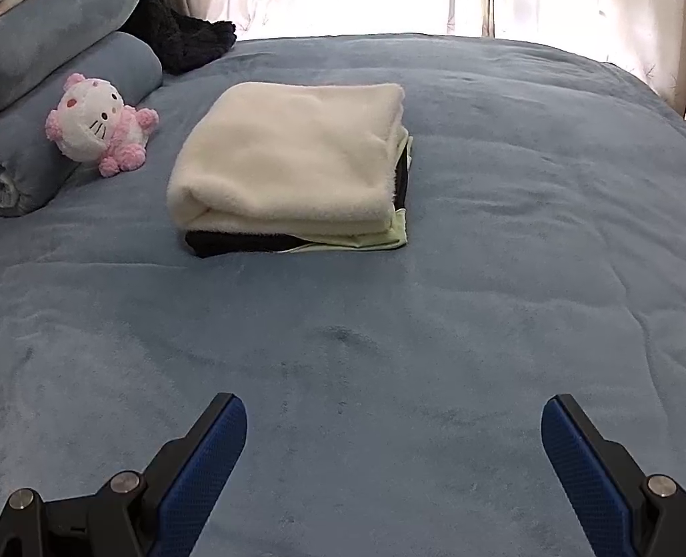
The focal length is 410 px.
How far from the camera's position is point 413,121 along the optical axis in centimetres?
69.8

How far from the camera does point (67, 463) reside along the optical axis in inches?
12.07

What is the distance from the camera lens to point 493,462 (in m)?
0.301

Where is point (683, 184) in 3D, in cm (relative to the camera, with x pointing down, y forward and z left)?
(-18.6, 56.8, -63.1)

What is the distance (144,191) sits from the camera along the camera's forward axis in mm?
614

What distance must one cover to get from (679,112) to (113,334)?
66.91 inches

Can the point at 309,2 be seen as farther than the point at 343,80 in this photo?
Yes

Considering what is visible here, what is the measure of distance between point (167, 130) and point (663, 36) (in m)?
1.478

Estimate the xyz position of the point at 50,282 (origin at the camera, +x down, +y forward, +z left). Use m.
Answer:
(0.002, 0.492, 0.427)

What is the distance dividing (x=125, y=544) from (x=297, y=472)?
0.904ft

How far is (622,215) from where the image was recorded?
20.15 inches

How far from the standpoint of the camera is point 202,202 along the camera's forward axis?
0.474 meters

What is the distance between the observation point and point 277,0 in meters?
1.124

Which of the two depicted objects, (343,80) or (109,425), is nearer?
(109,425)

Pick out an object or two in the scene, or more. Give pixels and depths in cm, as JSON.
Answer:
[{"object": "blue bed", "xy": [525, 251], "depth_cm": 47.2}]

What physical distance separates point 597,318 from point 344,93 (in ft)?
1.555

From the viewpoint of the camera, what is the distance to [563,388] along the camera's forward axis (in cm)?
34.2

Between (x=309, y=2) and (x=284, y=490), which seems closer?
(x=284, y=490)
